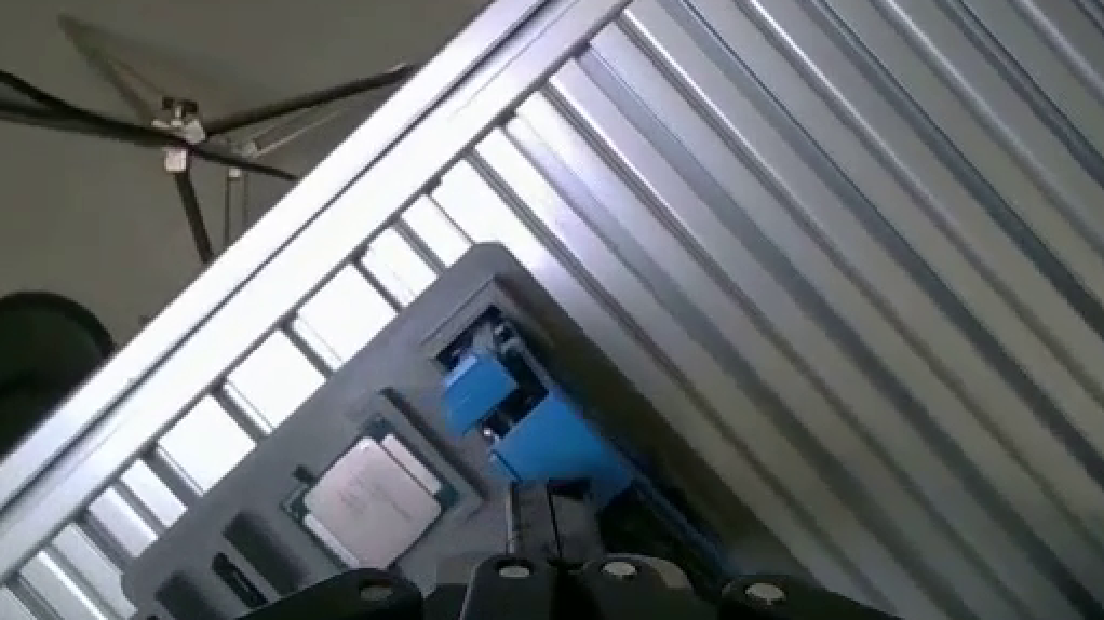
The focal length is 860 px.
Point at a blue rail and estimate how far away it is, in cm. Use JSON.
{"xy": [556, 448], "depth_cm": 18.4}
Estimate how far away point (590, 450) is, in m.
0.184
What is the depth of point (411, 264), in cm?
34.4
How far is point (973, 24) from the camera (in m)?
0.337
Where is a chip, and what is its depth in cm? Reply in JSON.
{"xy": [366, 495], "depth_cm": 32.8}
